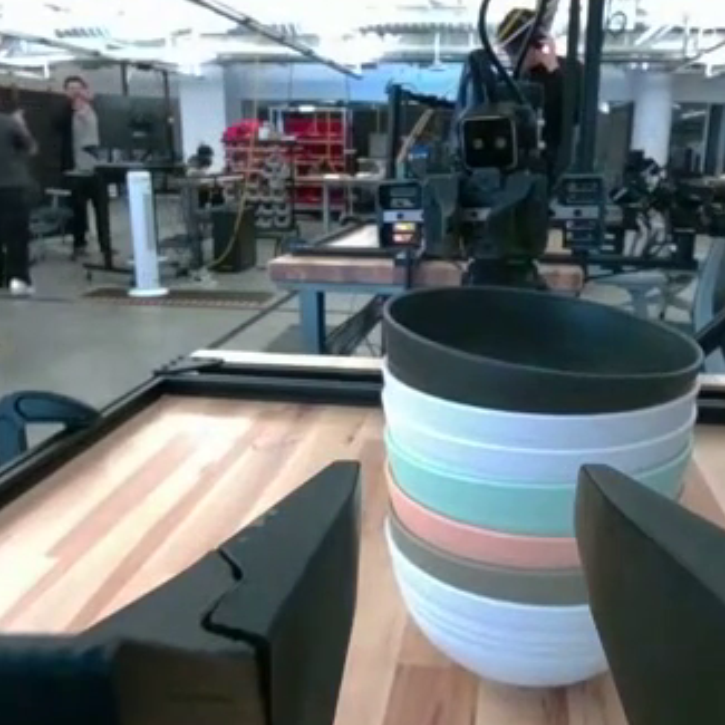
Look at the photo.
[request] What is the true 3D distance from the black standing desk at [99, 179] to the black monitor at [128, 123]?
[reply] 448 mm
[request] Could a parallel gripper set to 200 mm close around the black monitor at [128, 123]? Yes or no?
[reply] no
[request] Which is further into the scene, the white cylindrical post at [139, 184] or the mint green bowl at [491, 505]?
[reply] the white cylindrical post
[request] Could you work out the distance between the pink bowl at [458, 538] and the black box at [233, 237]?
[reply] 5426 mm
